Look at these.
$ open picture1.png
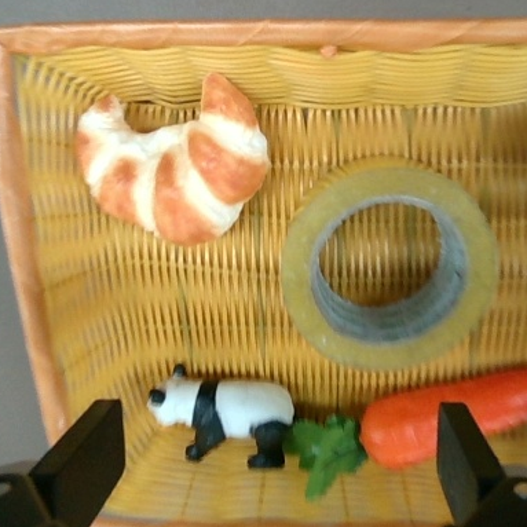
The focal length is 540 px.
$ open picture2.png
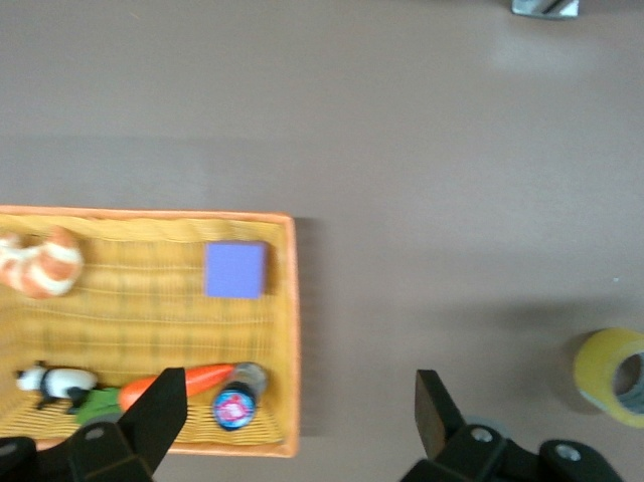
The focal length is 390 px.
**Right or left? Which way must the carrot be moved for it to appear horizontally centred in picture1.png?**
left

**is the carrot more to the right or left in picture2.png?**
left

